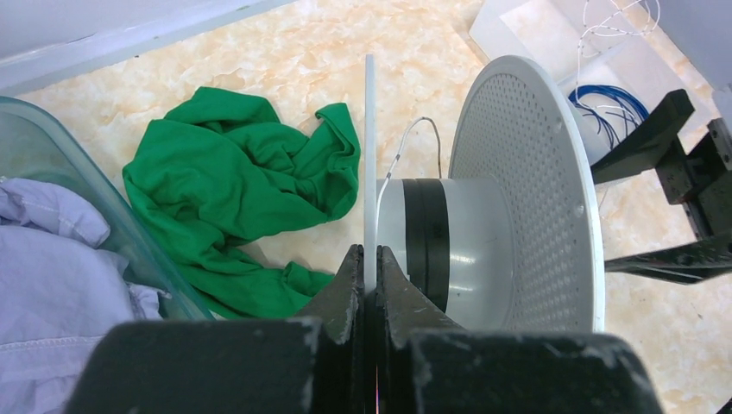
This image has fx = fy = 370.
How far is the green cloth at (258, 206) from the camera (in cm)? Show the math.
Actual size ≈ 19.8 cm
Edges: (127, 191), (342, 217)
Apparent size = √((342 - 127)² + (217 - 191)²) = 217 px
Distance from the camera = focal length × actual size / apparent size = 370 × 19.8 / 217 = 33.8 cm
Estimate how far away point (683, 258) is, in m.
0.27
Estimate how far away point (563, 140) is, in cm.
11.6
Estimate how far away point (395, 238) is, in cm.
15.6
